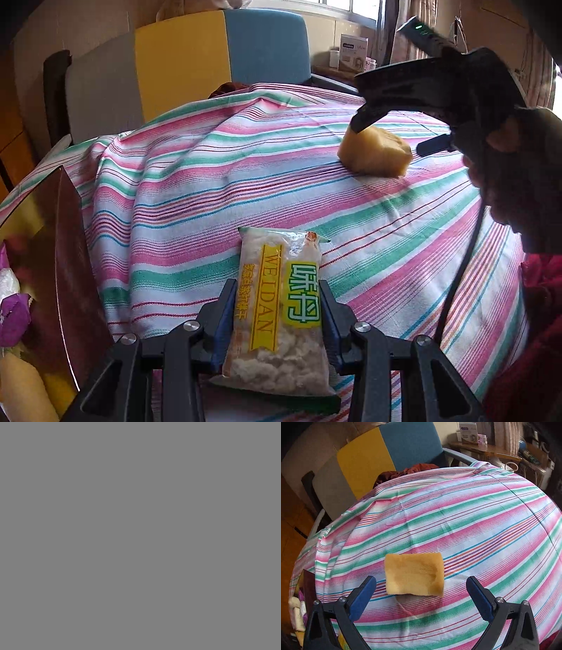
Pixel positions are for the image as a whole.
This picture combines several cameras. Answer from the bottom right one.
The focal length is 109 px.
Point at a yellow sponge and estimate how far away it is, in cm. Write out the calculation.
Pixel: (414, 574)
Endpoints: (414, 553), (414, 595)
Span in pixels = 595 - 553 = 42 px
Physical span ≈ 5.1 cm
Distance = focal length · physical span / span in pixels = 109 · 5.1 / 42 = 13.2 cm
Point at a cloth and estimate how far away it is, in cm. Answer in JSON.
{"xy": [474, 527], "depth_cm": 18.5}
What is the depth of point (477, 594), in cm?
8.1
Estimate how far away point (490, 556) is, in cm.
15.2
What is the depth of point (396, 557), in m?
0.134
